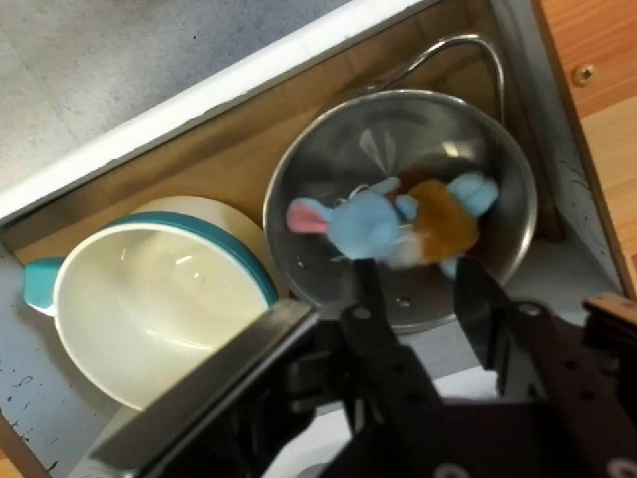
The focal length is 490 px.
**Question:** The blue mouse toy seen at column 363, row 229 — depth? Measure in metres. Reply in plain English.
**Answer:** The camera is separated from the blue mouse toy seen at column 363, row 229 by 0.264 m.

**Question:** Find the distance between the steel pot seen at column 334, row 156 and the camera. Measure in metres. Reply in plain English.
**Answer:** The camera depth at the steel pot seen at column 334, row 156 is 0.259 m.

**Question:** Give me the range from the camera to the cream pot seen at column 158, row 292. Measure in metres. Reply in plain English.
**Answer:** In this image, the depth of the cream pot seen at column 158, row 292 is roughly 0.330 m.

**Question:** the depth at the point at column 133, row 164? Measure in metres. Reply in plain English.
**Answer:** Measured from the camera, the point at column 133, row 164 is 0.305 m away.

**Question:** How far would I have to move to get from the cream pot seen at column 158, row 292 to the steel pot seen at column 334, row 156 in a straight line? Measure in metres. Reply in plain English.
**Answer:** The Euclidean distance from the cream pot seen at column 158, row 292 to the steel pot seen at column 334, row 156 measures 0.157 m.

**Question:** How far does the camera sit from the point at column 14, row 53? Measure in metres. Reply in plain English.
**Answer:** From the lens, the point at column 14, row 53 is about 0.788 m away.

